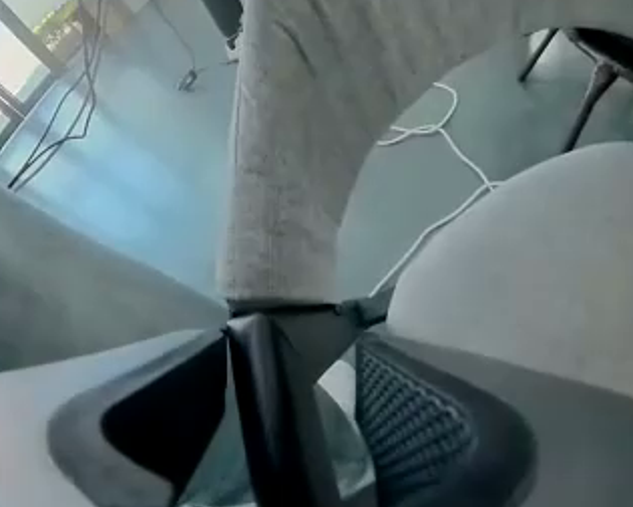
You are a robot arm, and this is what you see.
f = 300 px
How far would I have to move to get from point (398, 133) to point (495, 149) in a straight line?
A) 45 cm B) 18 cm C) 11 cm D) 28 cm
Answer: D)
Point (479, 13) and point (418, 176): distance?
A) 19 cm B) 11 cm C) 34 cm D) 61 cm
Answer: D)
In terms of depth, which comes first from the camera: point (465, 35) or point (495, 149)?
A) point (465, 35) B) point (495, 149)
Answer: A)
